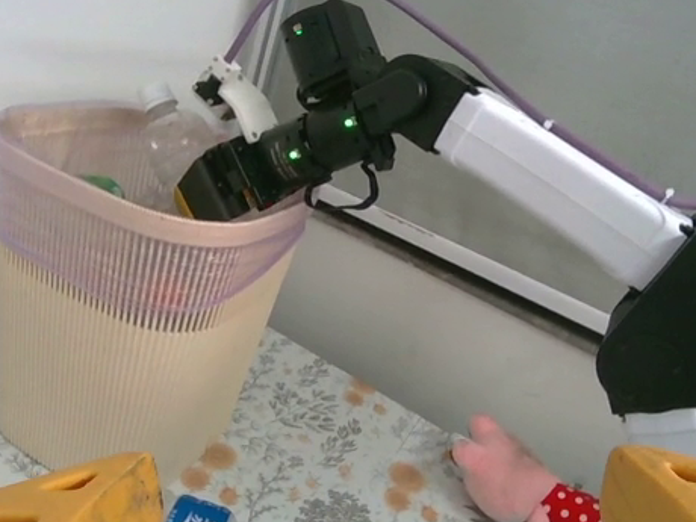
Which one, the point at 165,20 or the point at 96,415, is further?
the point at 165,20

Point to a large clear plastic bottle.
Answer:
[173,136]

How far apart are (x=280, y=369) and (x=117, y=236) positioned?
1.396 feet

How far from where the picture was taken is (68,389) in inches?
19.93

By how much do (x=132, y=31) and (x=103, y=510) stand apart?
0.747m

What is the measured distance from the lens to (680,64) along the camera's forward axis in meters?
0.674

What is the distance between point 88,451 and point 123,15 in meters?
0.486

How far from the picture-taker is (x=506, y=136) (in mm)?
421

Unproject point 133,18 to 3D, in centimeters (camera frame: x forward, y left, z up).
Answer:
(71.4, 25.5, 28.9)

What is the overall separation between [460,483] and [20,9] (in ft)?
2.307

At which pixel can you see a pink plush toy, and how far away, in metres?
(537,492), 0.643 metres

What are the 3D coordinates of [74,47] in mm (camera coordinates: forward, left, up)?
(661, 301, 235)

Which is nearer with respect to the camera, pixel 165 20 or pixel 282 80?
pixel 165 20

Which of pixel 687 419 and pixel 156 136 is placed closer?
pixel 687 419

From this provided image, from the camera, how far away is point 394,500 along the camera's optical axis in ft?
2.165

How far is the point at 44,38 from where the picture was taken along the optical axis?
626mm

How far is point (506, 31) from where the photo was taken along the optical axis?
2.481ft

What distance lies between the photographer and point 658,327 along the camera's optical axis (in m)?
0.398

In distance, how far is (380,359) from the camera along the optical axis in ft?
3.237
